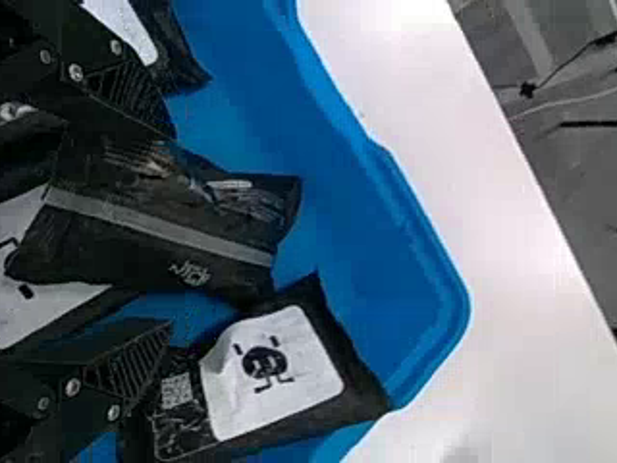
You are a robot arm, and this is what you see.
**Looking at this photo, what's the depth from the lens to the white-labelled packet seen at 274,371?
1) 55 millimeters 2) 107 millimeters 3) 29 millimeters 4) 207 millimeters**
4)

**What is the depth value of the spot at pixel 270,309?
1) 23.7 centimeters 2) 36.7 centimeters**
1)

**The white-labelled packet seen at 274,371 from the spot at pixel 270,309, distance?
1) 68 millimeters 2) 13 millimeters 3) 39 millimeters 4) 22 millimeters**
3)

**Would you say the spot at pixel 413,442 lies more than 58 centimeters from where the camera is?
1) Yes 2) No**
2)

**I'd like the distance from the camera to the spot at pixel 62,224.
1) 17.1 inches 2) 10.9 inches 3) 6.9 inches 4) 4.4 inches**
3)

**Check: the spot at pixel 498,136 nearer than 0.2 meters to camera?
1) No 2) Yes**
1)

